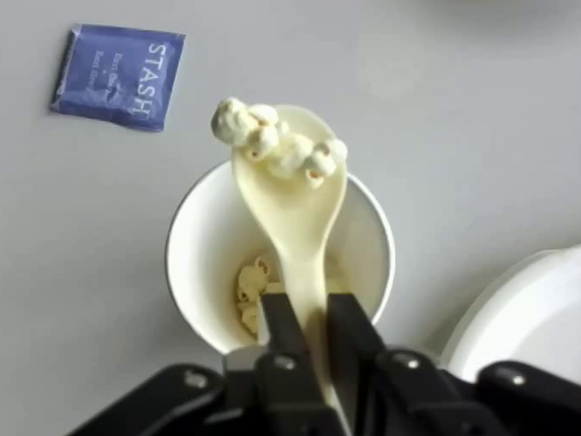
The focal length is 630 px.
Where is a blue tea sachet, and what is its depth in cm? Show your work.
Pixel: (116, 83)
Opposite edges: (64, 61), (173, 84)
Span in pixels = sqrt((173 - 64)^2 + (84 - 61)^2) = 111 px
Physical span ≈ 7.4 cm
Distance = focal length * physical span / span in pixels = 630 * 7.4 / 111 = 42.0 cm
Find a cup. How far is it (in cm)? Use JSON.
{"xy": [215, 235], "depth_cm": 27.1}
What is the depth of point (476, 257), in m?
0.34
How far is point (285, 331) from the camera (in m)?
0.14
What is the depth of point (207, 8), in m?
0.40
